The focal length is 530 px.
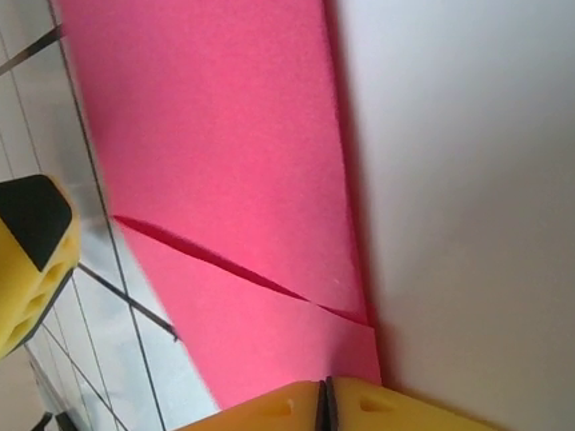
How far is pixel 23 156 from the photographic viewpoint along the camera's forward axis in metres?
0.31

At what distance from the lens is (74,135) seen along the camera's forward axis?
0.20 m

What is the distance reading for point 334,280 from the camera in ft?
0.29

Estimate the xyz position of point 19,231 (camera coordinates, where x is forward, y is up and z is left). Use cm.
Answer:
(15.2, -0.5, 7.6)

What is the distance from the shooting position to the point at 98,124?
0.556 ft

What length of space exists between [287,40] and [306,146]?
16 millimetres

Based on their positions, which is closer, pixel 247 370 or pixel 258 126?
pixel 258 126

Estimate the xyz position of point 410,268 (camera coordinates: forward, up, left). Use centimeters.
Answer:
(7.6, -0.8, -1.8)

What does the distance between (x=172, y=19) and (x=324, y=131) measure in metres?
0.04

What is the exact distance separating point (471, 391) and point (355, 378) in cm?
2.0

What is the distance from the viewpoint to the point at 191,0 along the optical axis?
0.318 ft

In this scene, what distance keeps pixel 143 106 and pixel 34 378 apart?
2.336ft

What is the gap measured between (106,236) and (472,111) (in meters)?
0.18

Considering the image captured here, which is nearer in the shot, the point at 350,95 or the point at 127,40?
the point at 350,95

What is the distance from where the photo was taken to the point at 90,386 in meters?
0.36

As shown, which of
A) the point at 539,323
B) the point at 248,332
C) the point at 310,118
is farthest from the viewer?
the point at 248,332

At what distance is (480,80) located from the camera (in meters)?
0.06

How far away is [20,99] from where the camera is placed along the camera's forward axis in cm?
26.8

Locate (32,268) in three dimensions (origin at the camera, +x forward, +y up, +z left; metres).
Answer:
(0.154, -0.015, 0.073)

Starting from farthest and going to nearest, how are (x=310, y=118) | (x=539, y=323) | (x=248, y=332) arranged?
(x=248, y=332) → (x=310, y=118) → (x=539, y=323)

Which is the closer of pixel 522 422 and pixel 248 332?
pixel 522 422

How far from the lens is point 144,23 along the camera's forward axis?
0.378 feet
